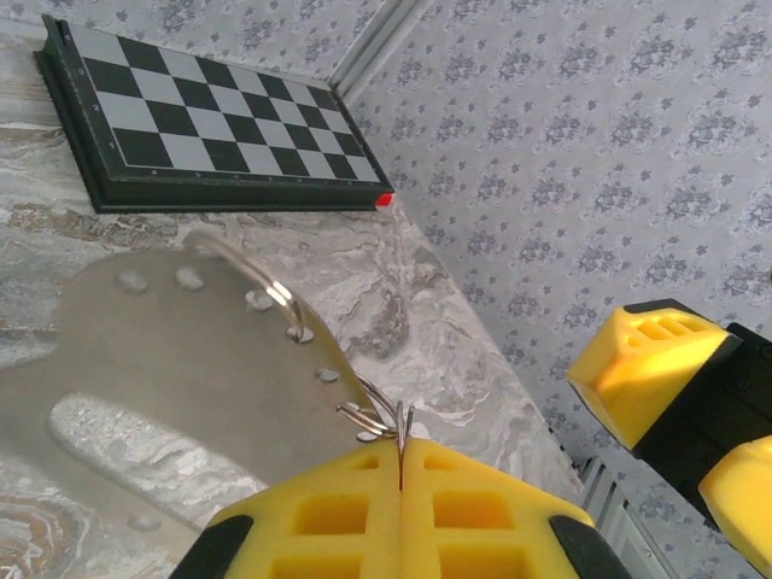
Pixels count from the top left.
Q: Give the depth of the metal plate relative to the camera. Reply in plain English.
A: 0.369 m or so.
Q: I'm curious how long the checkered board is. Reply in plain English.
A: close to 0.368 m
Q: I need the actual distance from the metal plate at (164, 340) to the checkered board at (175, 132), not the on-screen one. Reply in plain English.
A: ~0.197 m
